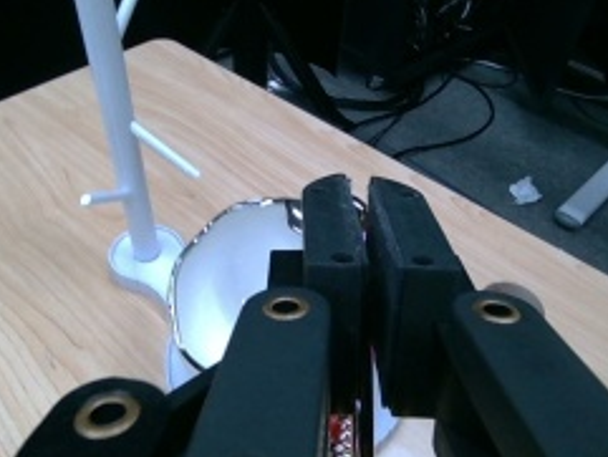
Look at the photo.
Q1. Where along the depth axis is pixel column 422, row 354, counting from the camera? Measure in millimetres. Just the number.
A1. 82

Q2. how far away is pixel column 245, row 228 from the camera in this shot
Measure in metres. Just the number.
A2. 0.361

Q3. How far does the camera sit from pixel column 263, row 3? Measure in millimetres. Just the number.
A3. 1545

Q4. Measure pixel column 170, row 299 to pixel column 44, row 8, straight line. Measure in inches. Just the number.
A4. 39.5

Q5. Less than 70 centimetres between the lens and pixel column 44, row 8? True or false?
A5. False.

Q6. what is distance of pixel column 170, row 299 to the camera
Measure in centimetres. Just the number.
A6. 32.1

